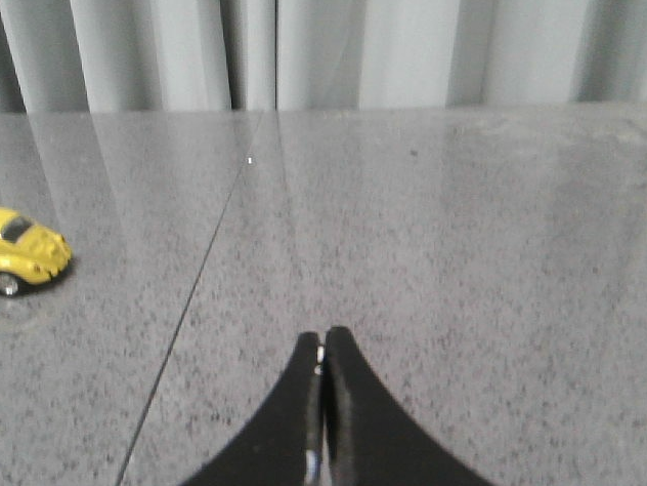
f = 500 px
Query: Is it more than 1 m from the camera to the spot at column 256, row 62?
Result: no
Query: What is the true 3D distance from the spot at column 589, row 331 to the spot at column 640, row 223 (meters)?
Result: about 0.152 m
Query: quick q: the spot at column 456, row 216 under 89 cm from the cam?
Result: yes
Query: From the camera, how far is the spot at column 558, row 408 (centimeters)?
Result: about 21.0 cm
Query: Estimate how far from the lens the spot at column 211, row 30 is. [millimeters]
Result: about 618 mm
